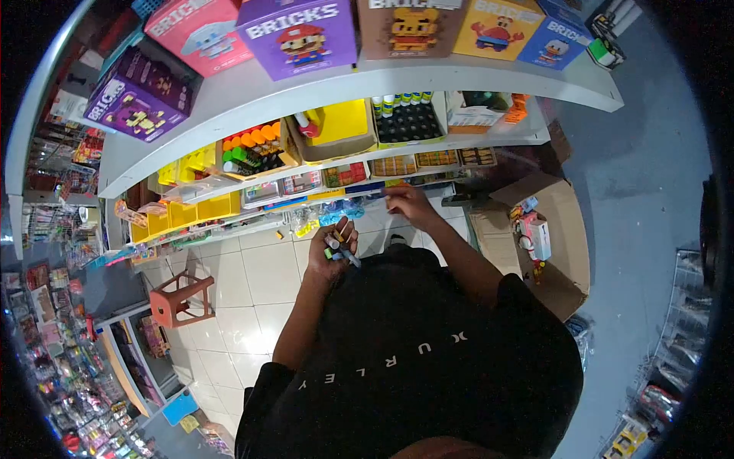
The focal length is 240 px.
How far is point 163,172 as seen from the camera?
36.1 cm

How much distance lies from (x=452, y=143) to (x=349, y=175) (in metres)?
0.358

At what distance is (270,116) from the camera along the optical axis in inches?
7.67

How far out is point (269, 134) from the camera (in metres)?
0.355

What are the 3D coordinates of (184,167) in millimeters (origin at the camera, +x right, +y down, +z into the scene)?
(-339, -127, 351)

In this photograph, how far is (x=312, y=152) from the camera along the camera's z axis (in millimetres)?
432

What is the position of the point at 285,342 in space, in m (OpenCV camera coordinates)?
(-0.151, 0.221, 0.426)

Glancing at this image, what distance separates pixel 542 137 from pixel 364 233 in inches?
43.38

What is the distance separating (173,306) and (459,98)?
7.308 feet

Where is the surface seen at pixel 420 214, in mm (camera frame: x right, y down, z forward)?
(133, -41, 502)

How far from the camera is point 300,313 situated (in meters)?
0.455

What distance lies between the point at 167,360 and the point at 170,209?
80.66 inches

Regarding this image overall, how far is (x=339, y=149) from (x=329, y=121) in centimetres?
6.5

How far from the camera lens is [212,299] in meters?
1.528

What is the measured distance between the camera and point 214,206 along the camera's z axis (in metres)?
0.746

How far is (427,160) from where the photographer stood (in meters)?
0.687

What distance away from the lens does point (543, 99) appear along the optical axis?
382 mm
